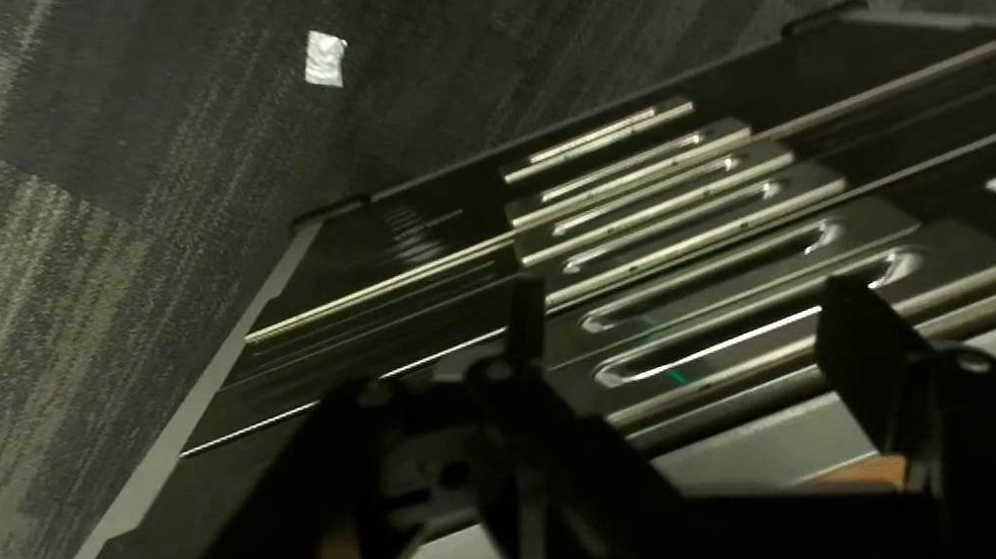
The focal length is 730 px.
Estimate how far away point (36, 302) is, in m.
1.15
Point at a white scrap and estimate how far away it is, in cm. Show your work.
Pixel: (324, 60)
Opposite edges: (322, 85), (328, 34)
Apparent size = sqrt((328 - 322)**2 + (85 - 34)**2) = 51 px
True size ~ 7.4 cm
Distance from the camera = focal length * true size / apparent size = 730 * 7.4 / 51 = 105.9 cm
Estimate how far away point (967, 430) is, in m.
0.10
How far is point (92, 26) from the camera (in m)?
1.03
